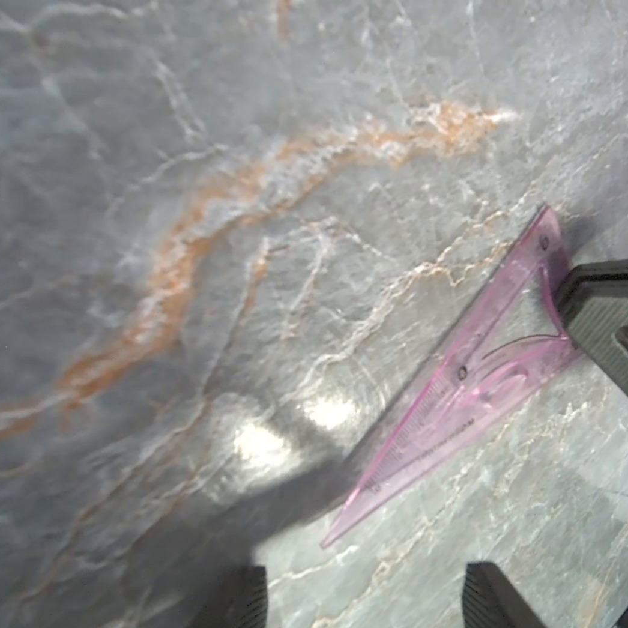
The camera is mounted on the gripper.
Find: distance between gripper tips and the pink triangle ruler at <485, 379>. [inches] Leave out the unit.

2.8

